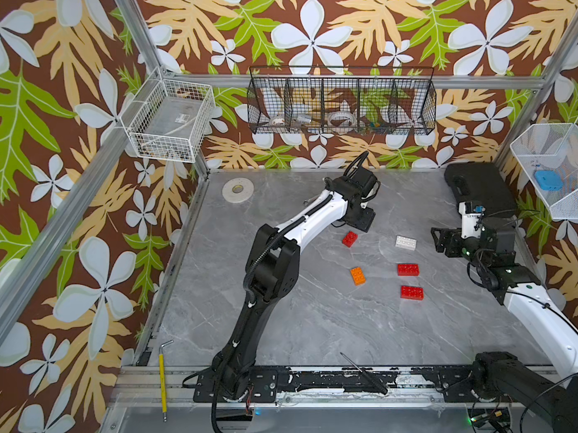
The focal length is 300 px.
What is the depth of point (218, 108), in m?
1.05
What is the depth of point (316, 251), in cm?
100.1
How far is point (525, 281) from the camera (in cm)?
57.6
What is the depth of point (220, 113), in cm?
105.7
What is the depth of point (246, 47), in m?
0.88
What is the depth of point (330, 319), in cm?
86.4
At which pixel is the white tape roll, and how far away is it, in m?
(236, 190), 1.157 m
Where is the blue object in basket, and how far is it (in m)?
(549, 180), 0.836 m
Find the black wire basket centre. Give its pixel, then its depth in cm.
(323, 99), 98.3 cm
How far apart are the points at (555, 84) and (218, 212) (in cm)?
119.0
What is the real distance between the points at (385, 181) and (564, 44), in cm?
67.2
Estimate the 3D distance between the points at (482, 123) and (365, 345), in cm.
85.3
